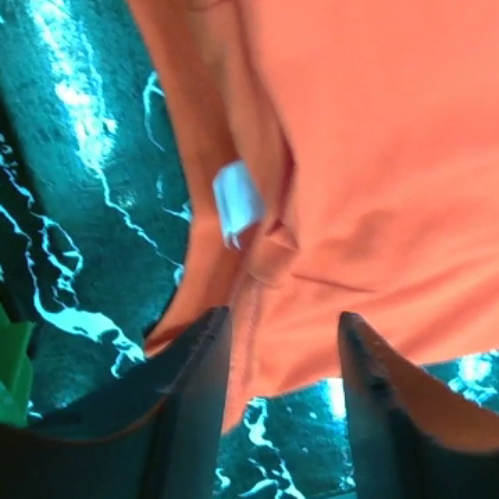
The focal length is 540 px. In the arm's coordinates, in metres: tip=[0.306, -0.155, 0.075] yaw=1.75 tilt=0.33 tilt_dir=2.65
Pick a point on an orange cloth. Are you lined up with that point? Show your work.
Orange cloth: pixel (473, 106)
Where the gripper would land: (260, 238)
Offset right in the picture ≈ 0.073 m
Offset up in the picture ≈ 0.039 m
Picture right, in the arm's axes = (cos(yaw), sin(yaw)) = (cos(1.75), sin(1.75)) = (-0.178, 0.984)
Picture up, in the arm's axes = (-sin(yaw), cos(yaw)) = (-0.984, -0.178)
Move = offset right × picture right + offset up × picture up = 0.073 × (-0.178, 0.984) + 0.039 × (-0.984, -0.178) = (-0.051, 0.065) m
Goal = tip + move = (0.306, -0.155) + (-0.051, 0.065) = (0.255, -0.090) m
Distance to move = √((-0.051)² + 0.065²) = 0.083 m
Lined up (within 0.02 m)? 0.083 ≥ 0.02, so no
